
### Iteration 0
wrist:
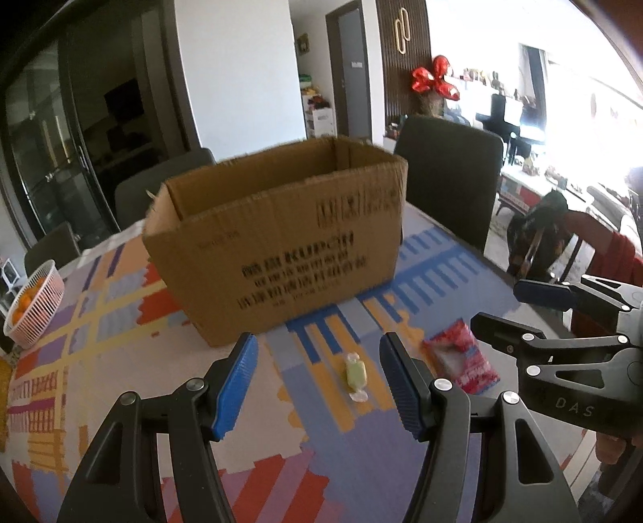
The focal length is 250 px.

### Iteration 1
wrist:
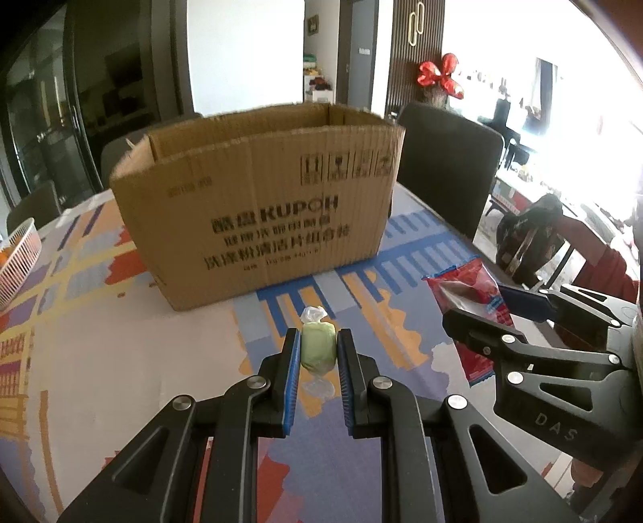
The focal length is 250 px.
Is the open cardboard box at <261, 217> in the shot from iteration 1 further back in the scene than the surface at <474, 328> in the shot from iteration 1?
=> Yes.

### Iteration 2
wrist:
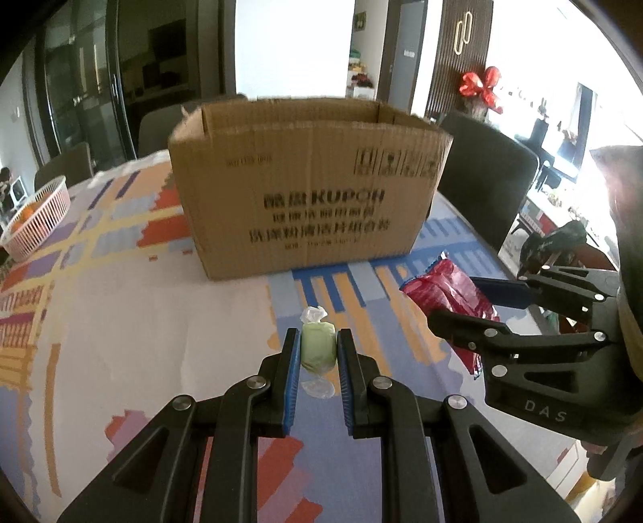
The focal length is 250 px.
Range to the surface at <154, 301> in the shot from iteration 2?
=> Around 8.7 inches.
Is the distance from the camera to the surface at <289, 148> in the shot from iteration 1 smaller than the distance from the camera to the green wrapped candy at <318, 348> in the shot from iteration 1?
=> No.
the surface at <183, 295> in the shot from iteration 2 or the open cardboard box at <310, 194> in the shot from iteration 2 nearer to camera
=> The open cardboard box at <310, 194> in the shot from iteration 2.
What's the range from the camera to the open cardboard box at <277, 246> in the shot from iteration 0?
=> Around 7.7 inches.
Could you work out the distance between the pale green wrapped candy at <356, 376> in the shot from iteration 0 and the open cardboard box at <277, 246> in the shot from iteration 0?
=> Around 5.2 inches.
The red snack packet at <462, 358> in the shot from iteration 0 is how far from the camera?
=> Around 7.7 inches.
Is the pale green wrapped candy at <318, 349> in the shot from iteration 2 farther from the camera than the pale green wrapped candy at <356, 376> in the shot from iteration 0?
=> No.
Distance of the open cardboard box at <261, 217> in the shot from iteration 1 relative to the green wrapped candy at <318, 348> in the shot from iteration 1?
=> Around 4.4 inches.
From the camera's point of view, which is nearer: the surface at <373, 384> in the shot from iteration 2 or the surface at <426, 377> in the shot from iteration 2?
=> The surface at <373, 384> in the shot from iteration 2.
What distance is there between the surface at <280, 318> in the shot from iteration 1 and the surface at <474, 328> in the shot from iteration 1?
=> Around 6.5 inches.
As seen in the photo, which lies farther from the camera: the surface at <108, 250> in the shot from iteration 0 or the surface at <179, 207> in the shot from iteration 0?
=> The surface at <108, 250> in the shot from iteration 0.
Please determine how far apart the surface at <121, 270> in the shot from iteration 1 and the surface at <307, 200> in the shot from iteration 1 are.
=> Around 10.9 inches.
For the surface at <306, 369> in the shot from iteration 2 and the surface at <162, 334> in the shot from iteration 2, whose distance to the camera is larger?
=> The surface at <162, 334> in the shot from iteration 2.
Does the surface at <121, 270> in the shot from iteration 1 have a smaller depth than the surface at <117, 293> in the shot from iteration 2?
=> No.
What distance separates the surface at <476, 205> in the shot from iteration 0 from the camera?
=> Around 22.7 inches.
